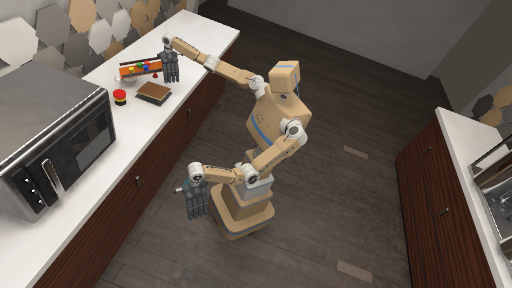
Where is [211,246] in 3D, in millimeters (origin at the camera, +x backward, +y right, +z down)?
(-2375, -392, 903)

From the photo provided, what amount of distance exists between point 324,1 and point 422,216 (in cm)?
448.7

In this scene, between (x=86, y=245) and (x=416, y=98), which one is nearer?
(x=86, y=245)

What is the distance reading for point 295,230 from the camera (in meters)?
2.68

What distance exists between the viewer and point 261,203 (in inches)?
91.72

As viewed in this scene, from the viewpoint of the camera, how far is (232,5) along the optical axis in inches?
234.19

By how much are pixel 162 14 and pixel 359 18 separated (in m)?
4.00

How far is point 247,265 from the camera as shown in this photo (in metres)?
2.34

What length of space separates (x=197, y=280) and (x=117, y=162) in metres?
1.18

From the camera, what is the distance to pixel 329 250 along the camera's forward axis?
2.63 m

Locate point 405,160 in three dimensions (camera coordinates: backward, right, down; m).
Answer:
(-3.469, 1.924, 0.212)

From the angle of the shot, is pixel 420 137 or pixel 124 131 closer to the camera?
pixel 124 131

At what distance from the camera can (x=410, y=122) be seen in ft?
15.04

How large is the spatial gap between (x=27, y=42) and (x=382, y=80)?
5.44m

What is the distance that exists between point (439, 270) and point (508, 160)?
1052mm

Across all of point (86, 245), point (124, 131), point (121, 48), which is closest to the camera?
point (86, 245)

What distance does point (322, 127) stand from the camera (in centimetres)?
389.4

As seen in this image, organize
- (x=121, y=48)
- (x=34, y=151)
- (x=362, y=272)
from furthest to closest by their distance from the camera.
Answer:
(x=121, y=48) > (x=362, y=272) > (x=34, y=151)

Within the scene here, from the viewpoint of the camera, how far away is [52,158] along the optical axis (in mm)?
1222

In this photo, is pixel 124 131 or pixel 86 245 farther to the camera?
pixel 124 131

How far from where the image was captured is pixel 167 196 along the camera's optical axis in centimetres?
258.7

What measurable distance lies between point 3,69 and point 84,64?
0.70 m

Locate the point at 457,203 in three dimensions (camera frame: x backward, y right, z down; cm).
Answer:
(-239.0, 178.7, 52.8)
